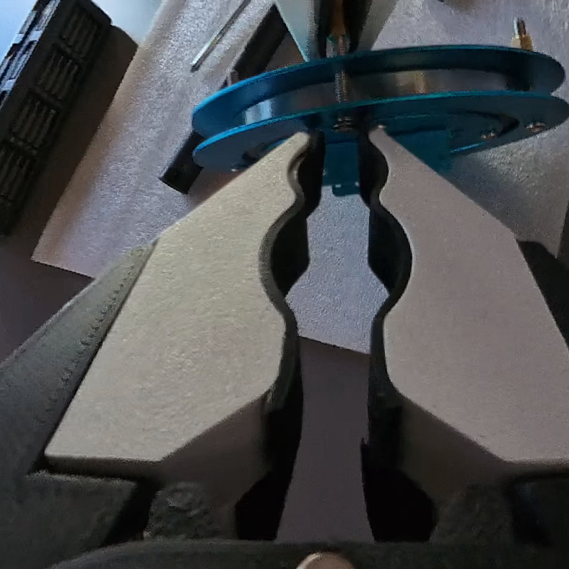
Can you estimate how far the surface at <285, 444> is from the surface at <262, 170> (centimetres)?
That's roughly 5.4 cm.
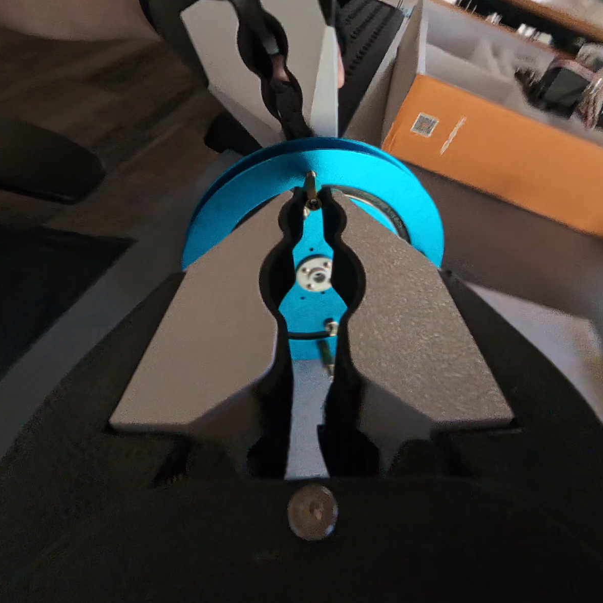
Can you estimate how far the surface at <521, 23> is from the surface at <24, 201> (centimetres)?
That's roughly 159.7 cm.
